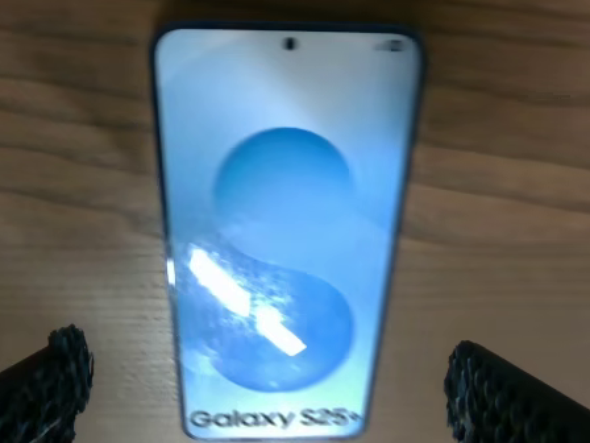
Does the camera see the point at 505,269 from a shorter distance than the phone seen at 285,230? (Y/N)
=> N
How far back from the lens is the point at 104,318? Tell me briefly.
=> Roughly 152 mm.
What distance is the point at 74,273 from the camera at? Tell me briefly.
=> 143 mm, roughly.
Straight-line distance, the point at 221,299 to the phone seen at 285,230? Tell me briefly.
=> That's roughly 34 mm.
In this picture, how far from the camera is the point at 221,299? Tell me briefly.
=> About 145 mm from the camera.
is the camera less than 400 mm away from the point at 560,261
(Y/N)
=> Y
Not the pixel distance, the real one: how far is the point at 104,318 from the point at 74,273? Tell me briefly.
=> Close to 21 mm.
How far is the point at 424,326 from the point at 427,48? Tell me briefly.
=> I'd say 103 mm.
